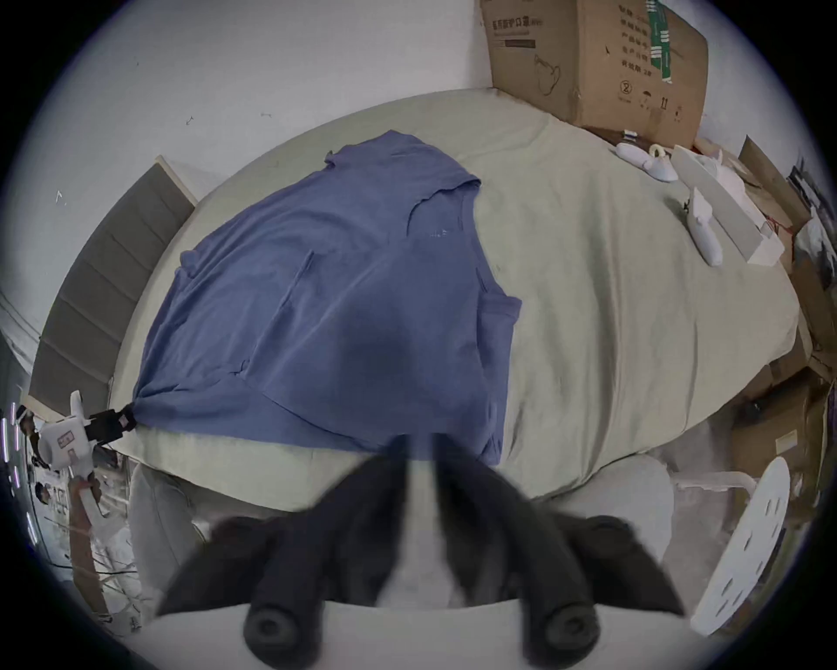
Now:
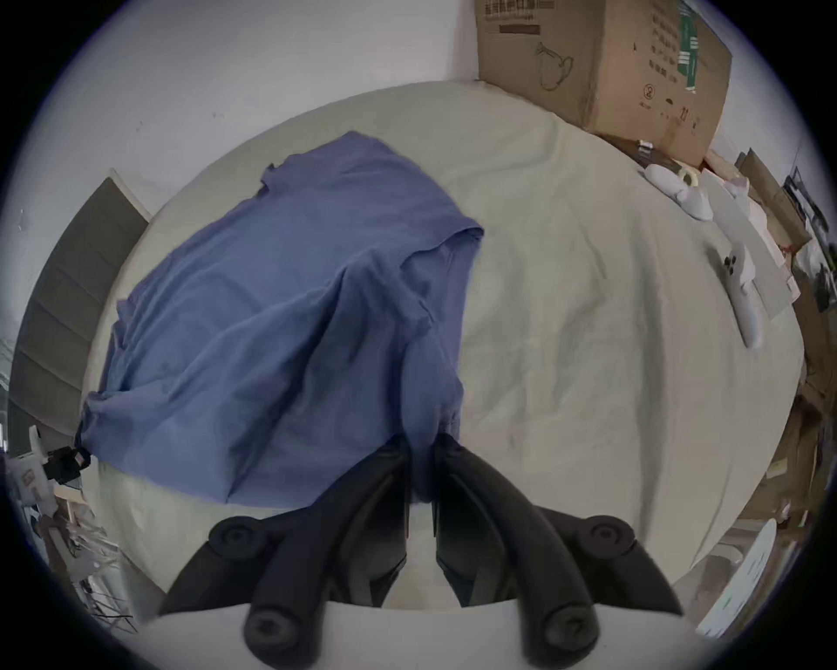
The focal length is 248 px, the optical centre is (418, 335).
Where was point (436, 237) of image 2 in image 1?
[452, 184]
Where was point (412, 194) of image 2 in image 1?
[437, 167]
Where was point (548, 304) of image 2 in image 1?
[518, 214]
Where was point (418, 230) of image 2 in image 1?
[441, 183]
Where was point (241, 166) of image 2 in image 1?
[296, 154]
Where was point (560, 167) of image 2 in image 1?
[541, 149]
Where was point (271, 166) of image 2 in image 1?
[331, 152]
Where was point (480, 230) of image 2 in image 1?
[479, 182]
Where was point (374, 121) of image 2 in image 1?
[407, 122]
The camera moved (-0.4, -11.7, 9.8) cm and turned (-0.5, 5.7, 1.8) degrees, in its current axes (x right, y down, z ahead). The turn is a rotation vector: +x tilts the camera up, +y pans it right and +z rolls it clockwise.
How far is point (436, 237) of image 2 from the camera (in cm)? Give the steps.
Match in image 1: (452, 184)
Lens distortion: too large to triangulate
Depth by eye: about 17.7 cm
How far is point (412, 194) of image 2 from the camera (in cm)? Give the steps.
Match in image 1: (437, 167)
Lens distortion: too large to triangulate
Depth by eye: about 21.0 cm
